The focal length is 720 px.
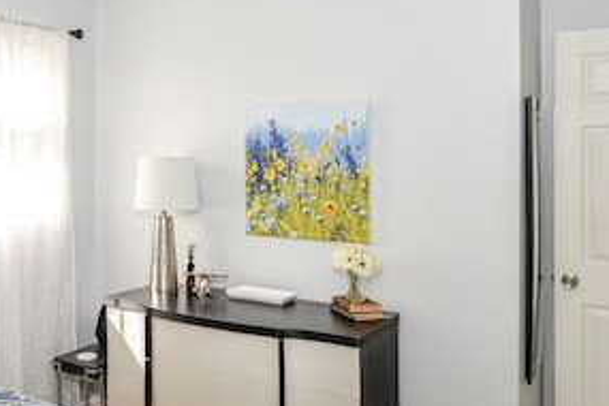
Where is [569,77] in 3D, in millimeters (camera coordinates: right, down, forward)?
(1258, -624, 3719)

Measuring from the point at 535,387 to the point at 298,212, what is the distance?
4.47ft

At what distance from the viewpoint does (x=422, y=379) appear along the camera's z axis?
11.4 feet

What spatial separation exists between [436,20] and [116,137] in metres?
1.98

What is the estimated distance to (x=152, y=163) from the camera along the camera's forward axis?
367 cm

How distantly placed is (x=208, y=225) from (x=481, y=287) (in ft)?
4.69

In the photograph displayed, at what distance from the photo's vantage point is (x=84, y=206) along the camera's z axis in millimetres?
4188

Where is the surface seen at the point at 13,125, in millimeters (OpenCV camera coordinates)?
(-1535, -406, 3580)

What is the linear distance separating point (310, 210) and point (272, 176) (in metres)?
0.27

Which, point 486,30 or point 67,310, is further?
point 67,310

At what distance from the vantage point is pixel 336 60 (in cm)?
355

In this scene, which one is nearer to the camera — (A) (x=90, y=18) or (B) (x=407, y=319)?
(B) (x=407, y=319)

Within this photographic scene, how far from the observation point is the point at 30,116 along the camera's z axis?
3685 mm

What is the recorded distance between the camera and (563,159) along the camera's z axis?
12.4ft

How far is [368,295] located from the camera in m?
3.57

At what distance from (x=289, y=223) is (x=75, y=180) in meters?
1.35

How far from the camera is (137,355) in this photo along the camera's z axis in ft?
11.6

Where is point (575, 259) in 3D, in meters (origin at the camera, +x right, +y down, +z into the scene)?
(1.28, 0.25, 3.82)

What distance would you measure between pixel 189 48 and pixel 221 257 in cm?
117

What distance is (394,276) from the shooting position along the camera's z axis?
11.5ft
